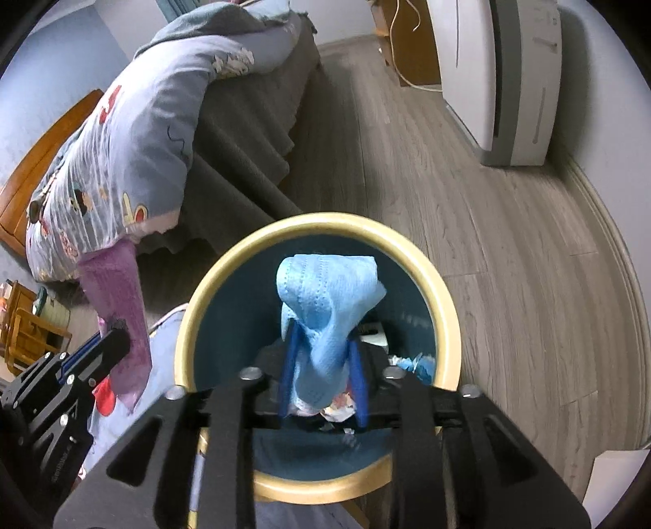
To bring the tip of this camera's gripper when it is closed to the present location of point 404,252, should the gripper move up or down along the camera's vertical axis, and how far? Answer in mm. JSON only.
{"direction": "up", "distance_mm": 47}

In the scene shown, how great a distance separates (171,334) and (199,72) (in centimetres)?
31.9

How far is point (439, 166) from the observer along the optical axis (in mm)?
576

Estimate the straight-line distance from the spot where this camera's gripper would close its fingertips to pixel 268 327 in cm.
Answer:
21.9

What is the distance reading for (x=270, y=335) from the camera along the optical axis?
33.9 centimetres

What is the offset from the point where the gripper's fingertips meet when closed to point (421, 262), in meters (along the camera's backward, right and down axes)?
(-0.054, 0.076, -0.040)

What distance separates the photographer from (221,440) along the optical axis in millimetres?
47

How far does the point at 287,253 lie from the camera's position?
26.6 cm

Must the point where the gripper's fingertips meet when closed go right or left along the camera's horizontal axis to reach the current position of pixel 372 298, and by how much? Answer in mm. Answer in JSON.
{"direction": "right", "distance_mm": 21}

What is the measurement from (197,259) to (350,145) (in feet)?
1.925

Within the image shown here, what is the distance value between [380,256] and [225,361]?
0.677ft

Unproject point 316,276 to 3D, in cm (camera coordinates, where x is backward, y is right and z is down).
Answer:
(-10.1, -0.2, 0.4)

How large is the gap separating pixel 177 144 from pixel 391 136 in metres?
0.679

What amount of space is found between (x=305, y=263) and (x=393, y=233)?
0.119m

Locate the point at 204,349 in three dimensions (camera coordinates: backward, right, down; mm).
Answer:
(-235, -126, 88)

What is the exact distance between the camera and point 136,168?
0.637 ft

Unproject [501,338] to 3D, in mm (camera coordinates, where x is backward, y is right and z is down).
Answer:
(-342, 313, 126)

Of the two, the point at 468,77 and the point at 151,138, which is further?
the point at 468,77

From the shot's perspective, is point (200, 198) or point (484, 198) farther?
point (484, 198)

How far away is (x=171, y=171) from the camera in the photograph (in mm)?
217

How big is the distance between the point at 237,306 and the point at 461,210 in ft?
1.627

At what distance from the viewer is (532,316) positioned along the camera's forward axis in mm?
333

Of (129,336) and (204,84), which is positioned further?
(204,84)

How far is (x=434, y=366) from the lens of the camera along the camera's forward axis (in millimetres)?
156

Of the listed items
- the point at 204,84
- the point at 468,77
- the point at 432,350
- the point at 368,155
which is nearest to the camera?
the point at 432,350

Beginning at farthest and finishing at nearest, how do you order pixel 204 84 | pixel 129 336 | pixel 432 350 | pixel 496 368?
pixel 496 368 > pixel 204 84 > pixel 432 350 > pixel 129 336

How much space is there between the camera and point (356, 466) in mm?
141
